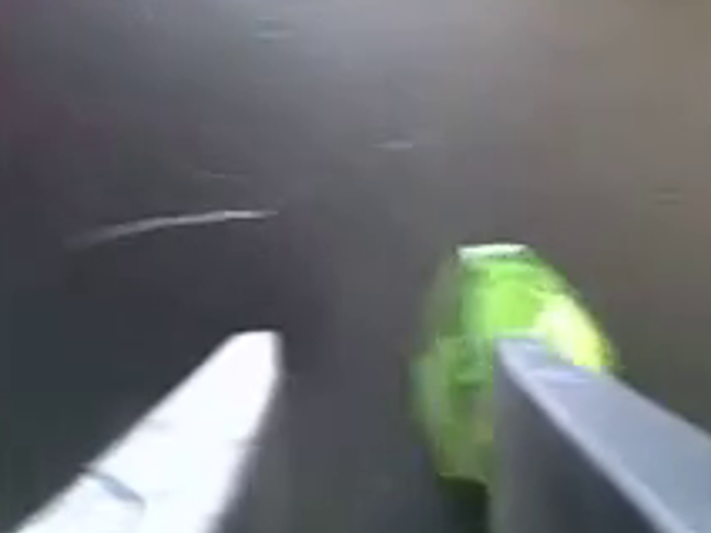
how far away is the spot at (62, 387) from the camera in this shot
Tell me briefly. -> About 18.2 cm.
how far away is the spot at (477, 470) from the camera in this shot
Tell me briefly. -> About 17.4 cm.
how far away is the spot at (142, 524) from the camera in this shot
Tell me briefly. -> About 6.7 cm.
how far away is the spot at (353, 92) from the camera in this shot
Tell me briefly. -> About 22.0 cm.
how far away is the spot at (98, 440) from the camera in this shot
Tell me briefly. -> About 17.8 cm.
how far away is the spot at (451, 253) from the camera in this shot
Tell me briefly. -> About 20.2 cm.
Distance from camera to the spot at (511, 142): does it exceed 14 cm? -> Yes.
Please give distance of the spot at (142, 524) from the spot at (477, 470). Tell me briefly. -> About 11.3 cm, straight-line.
